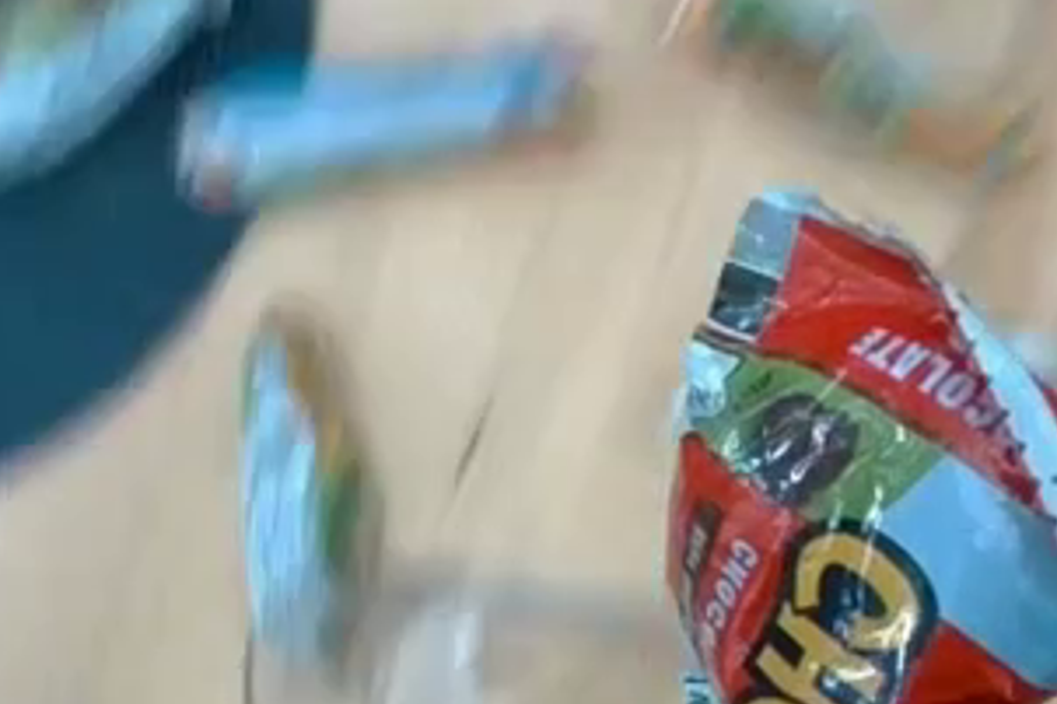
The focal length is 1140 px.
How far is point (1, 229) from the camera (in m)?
0.38
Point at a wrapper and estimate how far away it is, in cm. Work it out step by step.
Location: (295, 127)
Endpoints: (181, 155), (585, 56)
Span in the image = √((585 − 181)² + (155 − 56)²) = 416 px
Real span ≈ 14.0 cm
Depth = focal length × real span / span in the image = 1140 × 14.0 / 416 = 38.4 cm
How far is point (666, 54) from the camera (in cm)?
40.0
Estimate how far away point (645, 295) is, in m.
0.40
